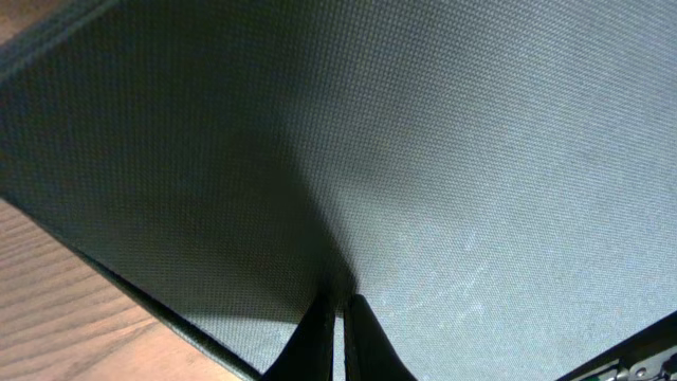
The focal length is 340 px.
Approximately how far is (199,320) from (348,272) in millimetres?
39

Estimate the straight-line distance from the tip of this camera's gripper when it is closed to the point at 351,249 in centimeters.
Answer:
2.2

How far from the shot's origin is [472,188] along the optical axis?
0.09 m

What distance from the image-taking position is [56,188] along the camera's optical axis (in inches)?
2.53

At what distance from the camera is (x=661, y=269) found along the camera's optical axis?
0.374 ft

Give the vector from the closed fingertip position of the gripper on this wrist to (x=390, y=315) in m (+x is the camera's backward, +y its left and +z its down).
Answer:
(-0.002, -0.015, 0.002)

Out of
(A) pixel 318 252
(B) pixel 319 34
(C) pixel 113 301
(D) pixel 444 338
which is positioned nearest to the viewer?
(B) pixel 319 34

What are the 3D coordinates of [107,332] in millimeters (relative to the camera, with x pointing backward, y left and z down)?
(-175, 120, 73)

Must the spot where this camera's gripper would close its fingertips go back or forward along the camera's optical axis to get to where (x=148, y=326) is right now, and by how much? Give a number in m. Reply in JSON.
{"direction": "forward", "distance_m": 0.084}

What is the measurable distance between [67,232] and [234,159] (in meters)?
0.04

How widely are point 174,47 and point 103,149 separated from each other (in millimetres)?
24

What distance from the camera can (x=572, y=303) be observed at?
0.372ft

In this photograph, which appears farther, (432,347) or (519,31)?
(432,347)

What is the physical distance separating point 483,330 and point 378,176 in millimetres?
67

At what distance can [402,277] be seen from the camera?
9.3 centimetres

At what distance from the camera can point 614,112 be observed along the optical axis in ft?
0.28

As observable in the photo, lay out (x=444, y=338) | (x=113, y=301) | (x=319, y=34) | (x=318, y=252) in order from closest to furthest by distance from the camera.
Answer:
1. (x=319, y=34)
2. (x=318, y=252)
3. (x=444, y=338)
4. (x=113, y=301)

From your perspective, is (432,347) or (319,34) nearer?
(319,34)

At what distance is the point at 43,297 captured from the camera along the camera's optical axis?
158mm

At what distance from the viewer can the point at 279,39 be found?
6.3 cm

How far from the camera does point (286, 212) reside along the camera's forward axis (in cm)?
7.8

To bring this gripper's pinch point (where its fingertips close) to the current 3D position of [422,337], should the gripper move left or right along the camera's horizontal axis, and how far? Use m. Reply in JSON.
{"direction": "right", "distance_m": 0.026}

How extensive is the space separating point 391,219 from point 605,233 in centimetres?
7.0

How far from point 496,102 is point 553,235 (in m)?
0.05

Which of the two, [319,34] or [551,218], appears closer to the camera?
[319,34]

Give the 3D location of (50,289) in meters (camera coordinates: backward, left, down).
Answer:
(-0.157, 0.135, 0.045)

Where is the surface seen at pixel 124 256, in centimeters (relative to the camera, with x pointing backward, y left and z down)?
(-7.4, 4.7, 1.4)
